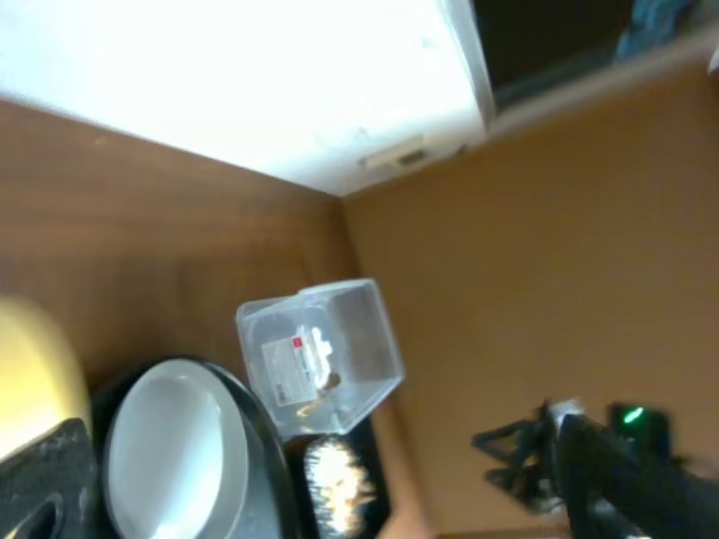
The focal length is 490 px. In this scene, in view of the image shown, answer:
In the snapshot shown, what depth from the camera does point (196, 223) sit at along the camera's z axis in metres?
0.61

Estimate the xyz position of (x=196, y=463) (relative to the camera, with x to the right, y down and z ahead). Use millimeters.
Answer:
(-165, 196, 480)

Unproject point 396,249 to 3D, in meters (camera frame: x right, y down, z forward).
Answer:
(0.083, -0.047, 1.146)

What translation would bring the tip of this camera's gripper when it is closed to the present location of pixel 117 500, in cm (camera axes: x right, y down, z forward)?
(-19.2, 15.7, 29.0)

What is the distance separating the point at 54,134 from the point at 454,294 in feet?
2.77

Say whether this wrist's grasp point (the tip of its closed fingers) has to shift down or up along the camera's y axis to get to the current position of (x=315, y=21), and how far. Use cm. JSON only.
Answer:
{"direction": "up", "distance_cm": 26.9}

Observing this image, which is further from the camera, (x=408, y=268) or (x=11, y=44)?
(x=408, y=268)

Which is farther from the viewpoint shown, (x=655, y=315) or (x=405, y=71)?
(x=655, y=315)

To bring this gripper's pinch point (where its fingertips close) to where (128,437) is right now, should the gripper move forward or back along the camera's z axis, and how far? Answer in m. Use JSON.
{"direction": "forward", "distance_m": 0.317}

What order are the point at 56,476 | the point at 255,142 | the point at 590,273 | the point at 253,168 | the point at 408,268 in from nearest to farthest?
1. the point at 56,476
2. the point at 255,142
3. the point at 253,168
4. the point at 590,273
5. the point at 408,268

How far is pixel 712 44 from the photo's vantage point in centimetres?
89.7

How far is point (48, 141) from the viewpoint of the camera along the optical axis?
1.424 ft

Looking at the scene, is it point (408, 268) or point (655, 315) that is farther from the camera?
point (408, 268)

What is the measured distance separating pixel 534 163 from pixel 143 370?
888 millimetres

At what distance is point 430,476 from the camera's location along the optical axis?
3.666 ft

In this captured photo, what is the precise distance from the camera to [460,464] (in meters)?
1.09

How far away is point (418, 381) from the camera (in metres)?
1.13

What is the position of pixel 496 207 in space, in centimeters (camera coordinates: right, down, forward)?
(29.3, -13.4, 106.9)

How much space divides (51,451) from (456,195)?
1.07 meters

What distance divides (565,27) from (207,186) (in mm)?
560

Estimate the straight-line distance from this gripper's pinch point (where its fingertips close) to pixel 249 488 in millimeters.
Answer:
512

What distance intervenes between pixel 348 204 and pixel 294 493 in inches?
28.74

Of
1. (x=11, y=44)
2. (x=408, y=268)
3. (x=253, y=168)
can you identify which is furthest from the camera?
(x=408, y=268)

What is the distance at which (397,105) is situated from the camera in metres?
0.72

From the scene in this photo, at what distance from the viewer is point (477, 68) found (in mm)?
684

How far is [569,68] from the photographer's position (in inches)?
33.31

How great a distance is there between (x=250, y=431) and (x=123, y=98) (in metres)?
0.40
